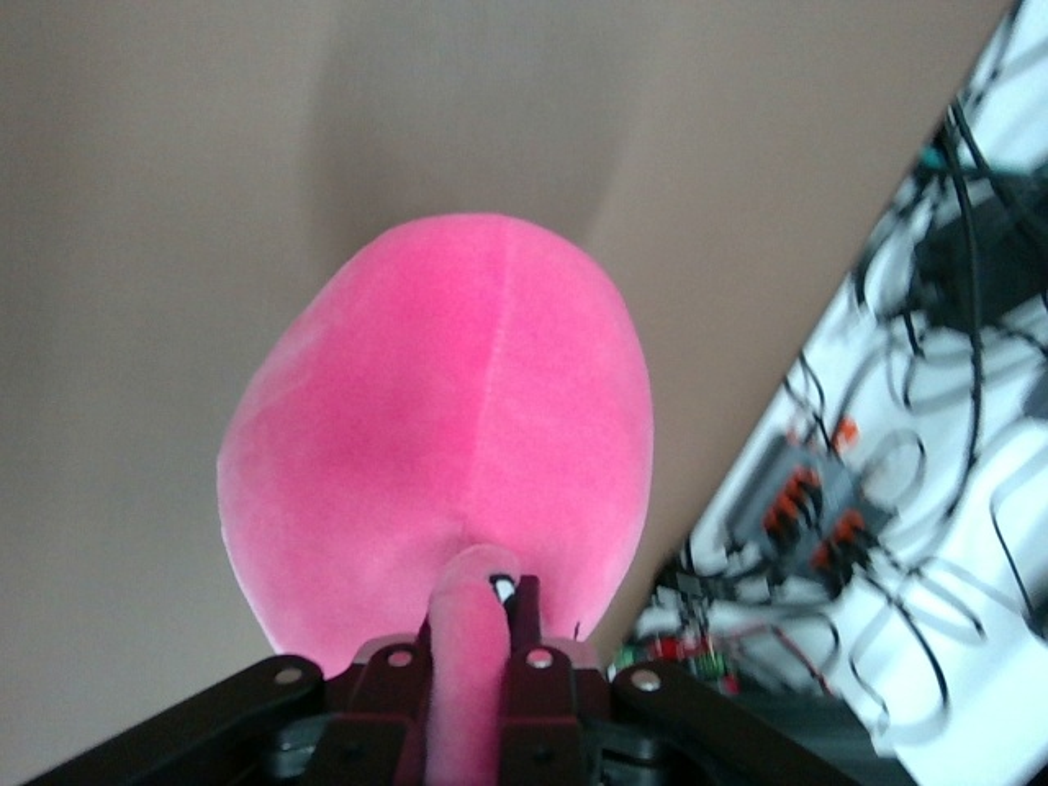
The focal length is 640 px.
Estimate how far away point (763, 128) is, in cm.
37.3
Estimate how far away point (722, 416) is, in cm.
46.7
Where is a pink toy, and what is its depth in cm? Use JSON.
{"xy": [442, 433], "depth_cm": 15.2}
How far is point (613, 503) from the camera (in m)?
0.17
